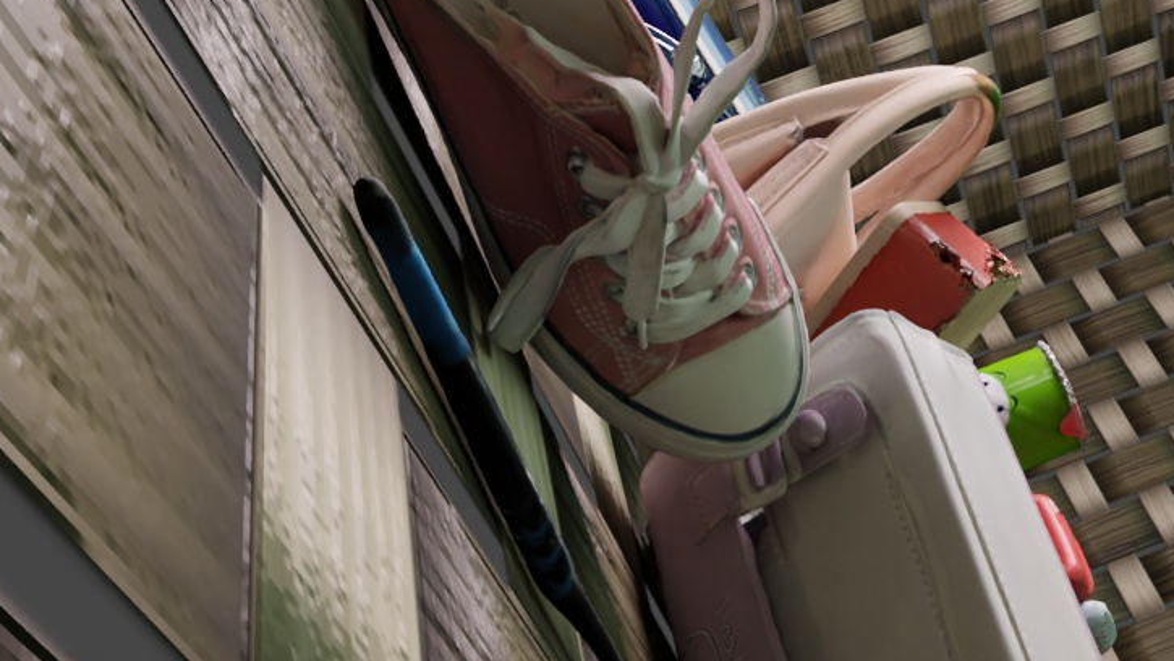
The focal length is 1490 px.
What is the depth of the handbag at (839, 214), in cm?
75.1
